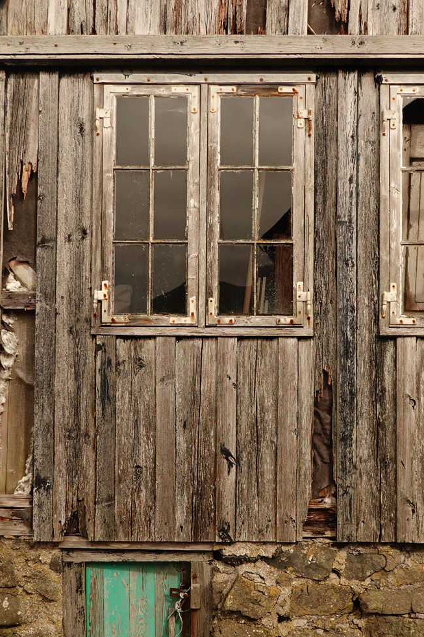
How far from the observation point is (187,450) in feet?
13.5

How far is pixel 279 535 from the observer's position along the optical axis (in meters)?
4.00

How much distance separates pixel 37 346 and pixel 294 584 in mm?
2144

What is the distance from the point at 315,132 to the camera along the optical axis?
4.18 m

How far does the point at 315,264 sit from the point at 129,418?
1482 mm

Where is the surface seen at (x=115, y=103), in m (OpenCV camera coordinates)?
(-0.59, -1.32, 4.32)

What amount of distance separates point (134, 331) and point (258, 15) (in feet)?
6.88

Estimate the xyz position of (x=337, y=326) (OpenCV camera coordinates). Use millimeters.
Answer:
(772, 52, 4076)

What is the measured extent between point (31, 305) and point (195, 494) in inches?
61.1

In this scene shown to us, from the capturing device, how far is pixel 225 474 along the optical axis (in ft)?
13.4

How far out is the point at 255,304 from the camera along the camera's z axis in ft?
13.7

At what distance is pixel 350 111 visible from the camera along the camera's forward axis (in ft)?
13.7

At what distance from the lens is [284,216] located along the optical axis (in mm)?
4181

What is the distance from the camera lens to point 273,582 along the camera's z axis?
13.1 feet

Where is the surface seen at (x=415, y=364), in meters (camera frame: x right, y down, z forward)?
(1.24, 0.28, 4.02)

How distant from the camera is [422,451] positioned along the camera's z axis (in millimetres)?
3985

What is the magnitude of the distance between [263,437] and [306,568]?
84 centimetres

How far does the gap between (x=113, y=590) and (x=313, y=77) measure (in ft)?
11.2
